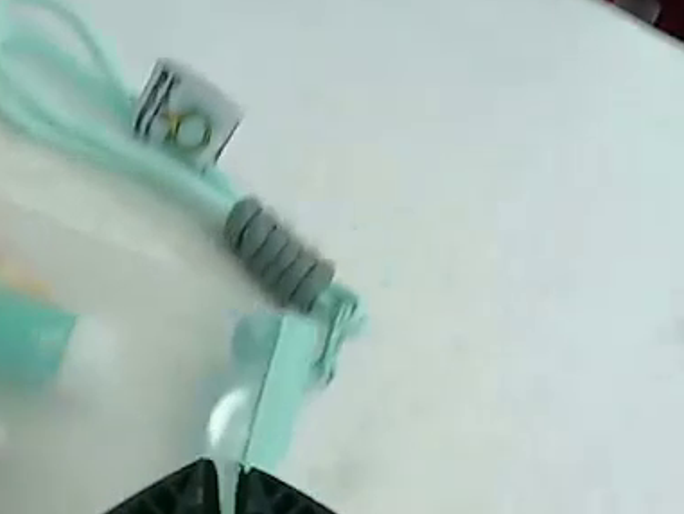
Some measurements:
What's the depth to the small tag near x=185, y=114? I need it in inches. Around 10.0 in
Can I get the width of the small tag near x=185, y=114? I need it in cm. Around 3.1 cm
